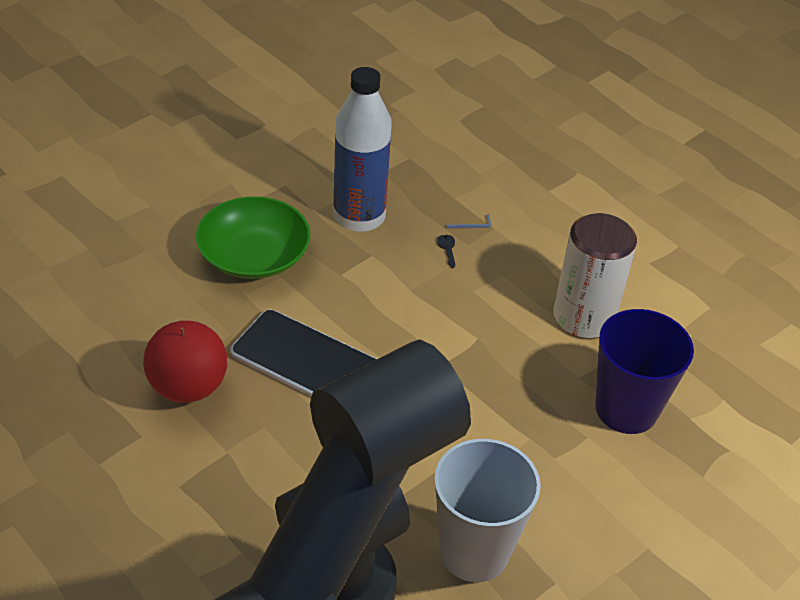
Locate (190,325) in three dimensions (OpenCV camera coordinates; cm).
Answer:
(-19.8, 2.4, 116.5)

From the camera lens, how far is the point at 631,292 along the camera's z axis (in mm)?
1330

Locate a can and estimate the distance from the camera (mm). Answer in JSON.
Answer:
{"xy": [593, 273], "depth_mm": 1208}

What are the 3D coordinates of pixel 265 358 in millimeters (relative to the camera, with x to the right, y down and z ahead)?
(-133, 58, 1224)

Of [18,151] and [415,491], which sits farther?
[18,151]

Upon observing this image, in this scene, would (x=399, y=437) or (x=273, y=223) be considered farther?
(x=273, y=223)

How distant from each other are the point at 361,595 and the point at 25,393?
0.400 metres

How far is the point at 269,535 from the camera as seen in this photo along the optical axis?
1.093 metres

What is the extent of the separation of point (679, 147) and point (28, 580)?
2.976ft

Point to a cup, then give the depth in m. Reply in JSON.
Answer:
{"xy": [483, 496], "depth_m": 1.087}

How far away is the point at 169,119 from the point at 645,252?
0.587m

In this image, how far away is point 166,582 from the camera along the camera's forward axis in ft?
3.460

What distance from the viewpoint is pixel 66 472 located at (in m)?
1.127

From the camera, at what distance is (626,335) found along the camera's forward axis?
119.1 centimetres

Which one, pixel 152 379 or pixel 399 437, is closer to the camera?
pixel 399 437

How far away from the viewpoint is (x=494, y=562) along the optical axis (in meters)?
1.045

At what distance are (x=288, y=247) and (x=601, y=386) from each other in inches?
14.98

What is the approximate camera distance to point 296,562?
78.5 cm

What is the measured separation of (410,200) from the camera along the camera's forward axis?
1.412 metres
